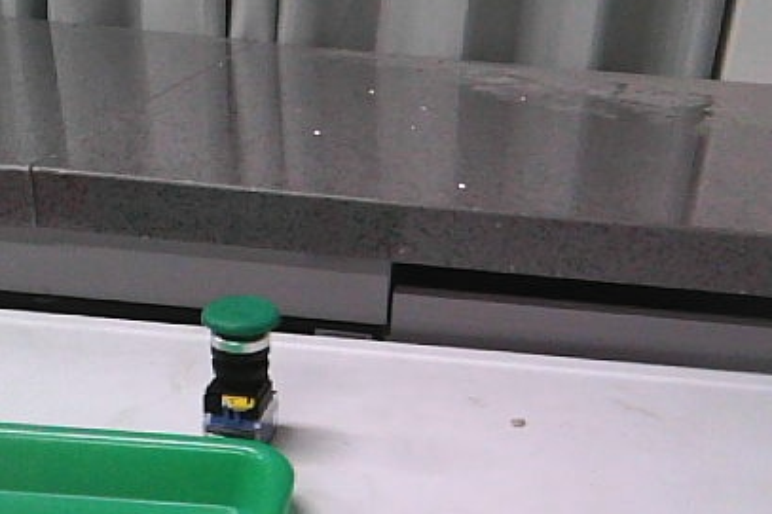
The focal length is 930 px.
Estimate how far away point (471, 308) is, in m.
0.618
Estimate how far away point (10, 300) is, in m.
0.631
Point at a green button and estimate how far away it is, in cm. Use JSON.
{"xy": [236, 315], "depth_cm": 46.5}
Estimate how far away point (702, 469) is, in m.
0.510
